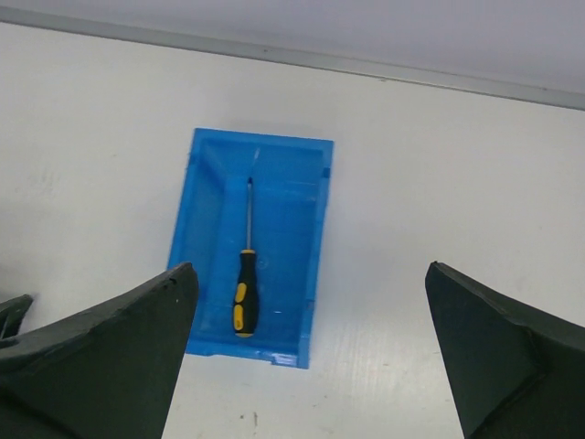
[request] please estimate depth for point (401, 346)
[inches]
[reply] 18.4 in
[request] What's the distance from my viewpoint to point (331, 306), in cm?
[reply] 48.5 cm
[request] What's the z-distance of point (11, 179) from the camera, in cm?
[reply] 55.8 cm
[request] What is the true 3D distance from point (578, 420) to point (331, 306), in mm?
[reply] 430 mm
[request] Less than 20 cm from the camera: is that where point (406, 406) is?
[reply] no
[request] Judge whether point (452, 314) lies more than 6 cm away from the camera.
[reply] yes
